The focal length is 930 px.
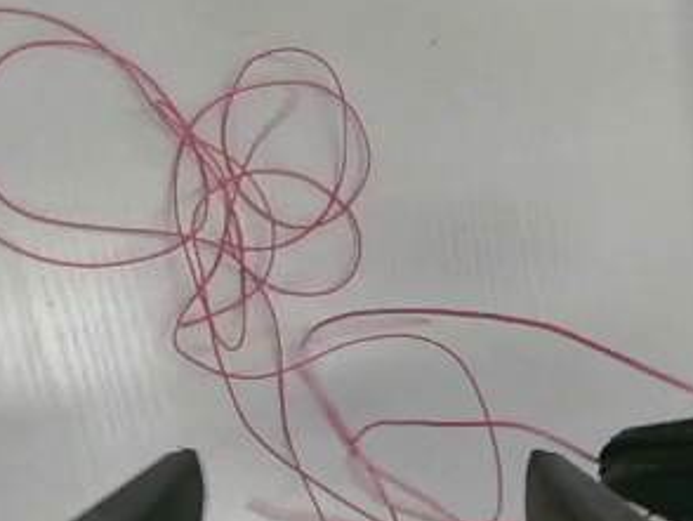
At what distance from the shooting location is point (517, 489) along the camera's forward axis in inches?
16.65

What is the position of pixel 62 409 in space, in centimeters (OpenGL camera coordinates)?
(-10.8, -5.5, -33.9)

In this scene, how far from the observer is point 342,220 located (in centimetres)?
39.6

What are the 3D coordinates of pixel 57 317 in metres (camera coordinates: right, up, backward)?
(-0.109, -0.021, -0.342)

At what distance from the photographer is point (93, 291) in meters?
0.349

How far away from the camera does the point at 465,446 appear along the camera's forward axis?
16.24 inches

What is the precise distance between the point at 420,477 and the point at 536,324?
93 mm

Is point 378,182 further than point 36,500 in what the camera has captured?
Yes

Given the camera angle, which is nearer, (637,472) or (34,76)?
(637,472)

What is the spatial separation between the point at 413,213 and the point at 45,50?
0.162 m

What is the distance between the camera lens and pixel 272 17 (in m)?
0.391

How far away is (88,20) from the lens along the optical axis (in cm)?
35.8

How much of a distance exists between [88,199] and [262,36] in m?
0.099

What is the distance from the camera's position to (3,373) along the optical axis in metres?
0.332

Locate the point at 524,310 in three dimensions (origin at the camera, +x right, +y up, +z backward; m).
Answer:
(0.081, -0.024, -0.433)

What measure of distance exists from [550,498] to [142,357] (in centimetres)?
25.3

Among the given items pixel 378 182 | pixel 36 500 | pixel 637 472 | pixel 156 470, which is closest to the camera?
pixel 156 470

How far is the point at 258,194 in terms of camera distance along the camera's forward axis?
0.380 m

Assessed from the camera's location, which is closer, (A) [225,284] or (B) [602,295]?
(A) [225,284]

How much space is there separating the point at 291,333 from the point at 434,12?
16.0cm

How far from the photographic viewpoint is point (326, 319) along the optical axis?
15.29 inches

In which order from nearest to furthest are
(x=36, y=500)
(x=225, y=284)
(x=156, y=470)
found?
(x=156, y=470)
(x=36, y=500)
(x=225, y=284)

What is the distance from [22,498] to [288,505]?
105mm
